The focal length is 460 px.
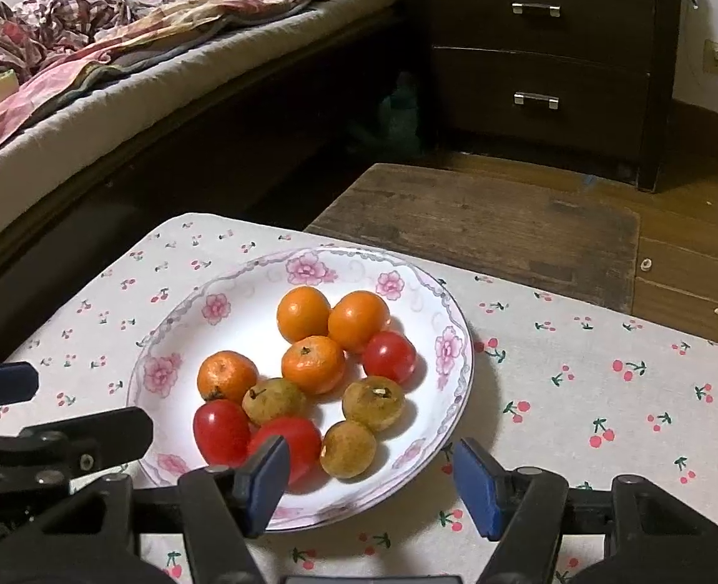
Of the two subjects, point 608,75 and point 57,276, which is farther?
point 608,75

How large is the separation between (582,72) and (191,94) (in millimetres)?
710

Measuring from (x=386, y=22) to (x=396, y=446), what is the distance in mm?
867

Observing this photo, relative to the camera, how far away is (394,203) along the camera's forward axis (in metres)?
0.42

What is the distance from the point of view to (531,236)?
1.166ft

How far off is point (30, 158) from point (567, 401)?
45.4 cm

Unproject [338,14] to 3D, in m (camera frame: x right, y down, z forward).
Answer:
(-0.036, -0.466, 0.680)

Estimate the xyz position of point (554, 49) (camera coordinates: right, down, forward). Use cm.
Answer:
(37.1, -48.0, 75.9)

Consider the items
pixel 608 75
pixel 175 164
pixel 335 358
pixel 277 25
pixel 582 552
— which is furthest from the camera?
pixel 608 75

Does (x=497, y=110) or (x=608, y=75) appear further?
(x=497, y=110)

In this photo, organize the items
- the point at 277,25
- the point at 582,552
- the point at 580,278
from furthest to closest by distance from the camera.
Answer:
the point at 277,25 > the point at 580,278 > the point at 582,552

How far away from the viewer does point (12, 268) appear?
0.33m

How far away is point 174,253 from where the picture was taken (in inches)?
15.26

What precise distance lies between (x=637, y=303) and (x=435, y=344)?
0.55m

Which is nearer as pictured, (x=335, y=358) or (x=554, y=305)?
(x=335, y=358)

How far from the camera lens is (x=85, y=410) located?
264 mm

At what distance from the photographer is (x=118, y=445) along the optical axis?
12.3 centimetres

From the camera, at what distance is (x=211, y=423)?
0.679 ft

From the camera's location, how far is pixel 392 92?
0.90 meters

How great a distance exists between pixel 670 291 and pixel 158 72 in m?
0.78

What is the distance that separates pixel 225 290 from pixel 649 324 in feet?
0.87

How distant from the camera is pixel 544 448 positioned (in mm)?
205

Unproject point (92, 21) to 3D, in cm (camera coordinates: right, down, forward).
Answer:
(-66.1, -69.5, 87.9)
